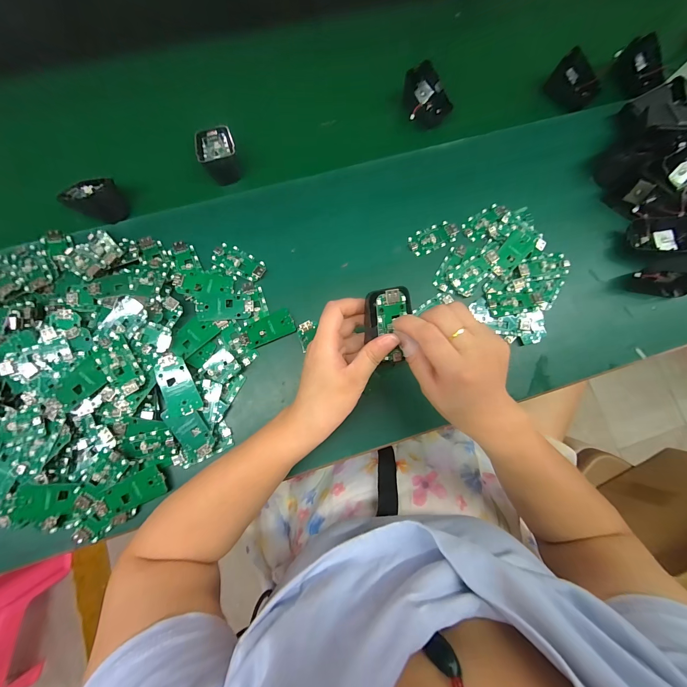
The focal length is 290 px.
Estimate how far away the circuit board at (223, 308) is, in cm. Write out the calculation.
Edge pixels: (195, 309), (253, 307)
Real size ≈ 6.8 cm
Size in pixels = sqrt((253 - 195)^2 + (309 - 307)^2) = 58 px
Depth = focal length * real size / size in pixels = 290 * 6.8 / 58 = 34.0 cm
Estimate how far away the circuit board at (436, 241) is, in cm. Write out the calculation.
Edge pixels: (408, 248), (459, 229)
Real size ≈ 6.8 cm
Size in pixels = sqrt((459 - 408)^2 + (248 - 229)^2) = 54 px
Depth = focal length * real size / size in pixels = 290 * 6.8 / 54 = 36.5 cm
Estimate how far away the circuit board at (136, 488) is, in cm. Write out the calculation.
Edge pixels: (106, 505), (165, 475)
Real size ≈ 6.7 cm
Size in pixels = sqrt((165 - 106)^2 + (505 - 475)^2) = 66 px
Depth = focal length * real size / size in pixels = 290 * 6.7 / 66 = 29.4 cm
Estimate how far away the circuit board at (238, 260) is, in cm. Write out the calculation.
Edge pixels: (211, 255), (266, 269)
Real size ≈ 6.8 cm
Size in pixels = sqrt((266 - 211)^2 + (269 - 255)^2) = 57 px
Depth = focal length * real size / size in pixels = 290 * 6.8 / 57 = 34.6 cm
